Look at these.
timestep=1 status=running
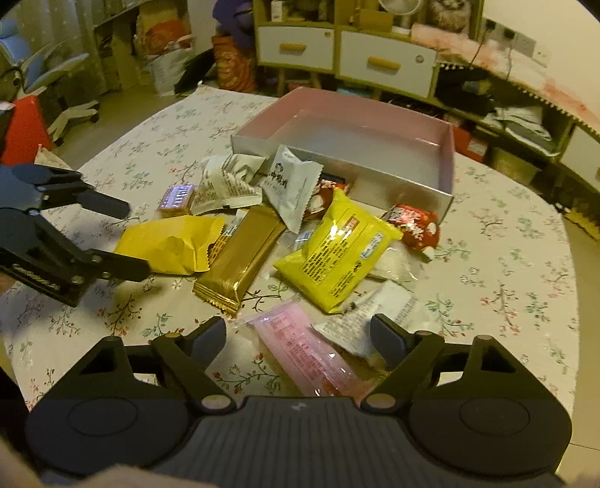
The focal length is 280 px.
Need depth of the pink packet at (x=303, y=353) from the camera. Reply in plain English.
The image puts the pink packet at (x=303, y=353) at a depth of 6.6 inches.
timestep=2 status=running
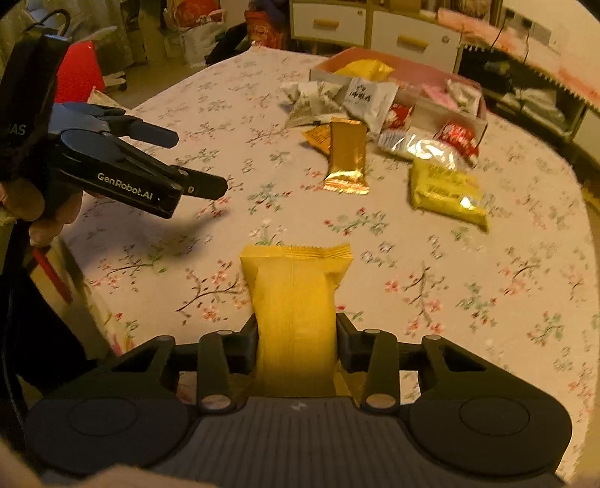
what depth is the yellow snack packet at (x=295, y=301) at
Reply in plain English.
Along the camera's viewing axis, the yellow snack packet at (x=295, y=301) is 5.0 inches out.
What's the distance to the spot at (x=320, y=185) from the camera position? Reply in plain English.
The scene depth at the spot at (x=320, y=185) is 9.9 inches.
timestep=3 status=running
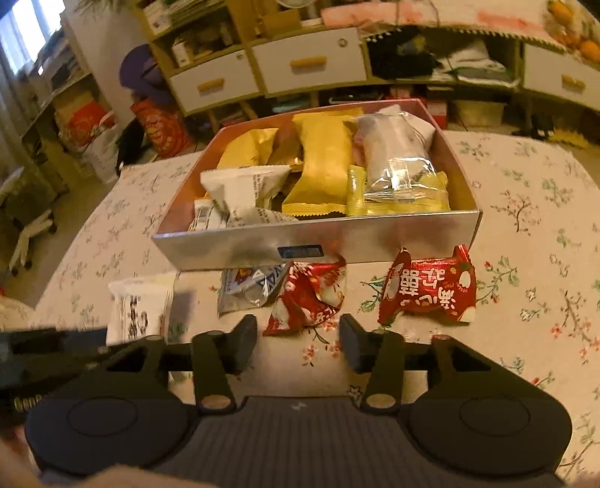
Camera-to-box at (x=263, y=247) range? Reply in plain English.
From the viewpoint of this photo, the box at (x=263, y=247) is 8.0 inches away.
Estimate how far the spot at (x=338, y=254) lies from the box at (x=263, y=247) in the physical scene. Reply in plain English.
The segment joining the box at (x=263, y=247) and the spot at (x=338, y=254) has a length of 2.2 inches.
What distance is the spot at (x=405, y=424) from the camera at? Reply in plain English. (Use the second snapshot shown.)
The z-distance from the camera to the spot at (x=405, y=424) is 1.9 inches.
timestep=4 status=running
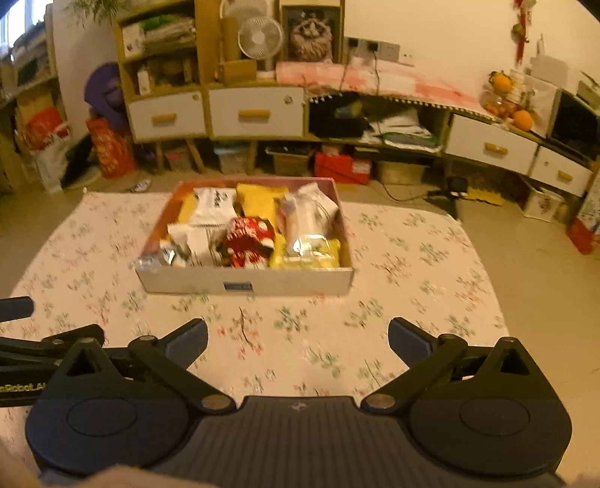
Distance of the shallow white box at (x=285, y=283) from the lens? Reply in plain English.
Along the camera's viewing axis, the shallow white box at (x=285, y=283) is 11.7 inches out.
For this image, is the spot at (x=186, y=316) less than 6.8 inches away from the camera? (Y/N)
N
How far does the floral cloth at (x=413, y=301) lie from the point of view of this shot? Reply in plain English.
The estimated depth of the floral cloth at (x=413, y=301) from the camera is 12.4 inches.
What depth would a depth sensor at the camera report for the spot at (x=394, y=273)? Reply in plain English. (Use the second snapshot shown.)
The spot at (x=394, y=273) is at a depth of 7.9 inches.
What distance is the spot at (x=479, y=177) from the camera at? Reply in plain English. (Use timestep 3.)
From where the picture was taken, the spot at (x=479, y=177) is about 8.9 inches away.
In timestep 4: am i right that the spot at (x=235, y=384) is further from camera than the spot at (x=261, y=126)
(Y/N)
N
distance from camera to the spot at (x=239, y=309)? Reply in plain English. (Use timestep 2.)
The image puts the spot at (x=239, y=309) at a depth of 7.3 inches.
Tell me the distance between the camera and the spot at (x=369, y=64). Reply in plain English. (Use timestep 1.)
The range from the camera to the spot at (x=369, y=64) is 33.1 inches.
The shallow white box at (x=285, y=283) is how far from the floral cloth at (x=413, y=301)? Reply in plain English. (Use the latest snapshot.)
Going straight from the floral cloth at (x=413, y=301) to the shallow white box at (x=285, y=283) covers 6.1 inches.
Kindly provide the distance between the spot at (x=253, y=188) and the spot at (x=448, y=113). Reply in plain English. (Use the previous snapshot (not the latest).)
The direct distance between the spot at (x=253, y=188) and the spot at (x=448, y=113) works out to 38.0 inches.
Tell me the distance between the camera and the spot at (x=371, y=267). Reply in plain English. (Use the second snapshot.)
The spot at (x=371, y=267) lies at roughly 8.0 inches from the camera.
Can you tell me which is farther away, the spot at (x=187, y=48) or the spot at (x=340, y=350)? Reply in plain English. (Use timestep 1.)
Of the two, the spot at (x=187, y=48) and the spot at (x=340, y=350), the farther is the spot at (x=187, y=48).
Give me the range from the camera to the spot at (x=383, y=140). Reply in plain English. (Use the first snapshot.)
The camera is separated from the spot at (x=383, y=140) by 14.8 inches.
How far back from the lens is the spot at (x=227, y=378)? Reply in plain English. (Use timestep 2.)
Seen from the camera, the spot at (x=227, y=378) lies at a depth of 2.6 inches.
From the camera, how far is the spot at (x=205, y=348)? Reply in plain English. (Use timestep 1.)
Along the camera's viewing axis, the spot at (x=205, y=348) is 4.1 inches out.
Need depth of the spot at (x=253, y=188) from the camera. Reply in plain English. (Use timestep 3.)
By my estimate, the spot at (x=253, y=188) is 8.1 inches from the camera.
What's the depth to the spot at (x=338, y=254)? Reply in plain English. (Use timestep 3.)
The scene depth at the spot at (x=338, y=254) is 7.8 inches.
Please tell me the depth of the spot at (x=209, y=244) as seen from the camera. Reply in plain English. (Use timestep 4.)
From the lens, the spot at (x=209, y=244) is about 12.0 inches away.
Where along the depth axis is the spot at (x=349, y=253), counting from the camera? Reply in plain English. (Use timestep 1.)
The spot at (x=349, y=253) is at a depth of 7.8 inches.
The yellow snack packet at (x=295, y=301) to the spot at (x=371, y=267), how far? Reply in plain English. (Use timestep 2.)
The yellow snack packet at (x=295, y=301) and the spot at (x=371, y=267) sit about 3.7 inches from each other.
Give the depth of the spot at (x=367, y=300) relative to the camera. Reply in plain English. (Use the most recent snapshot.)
The spot at (x=367, y=300) lies at roughly 12.5 inches from the camera.
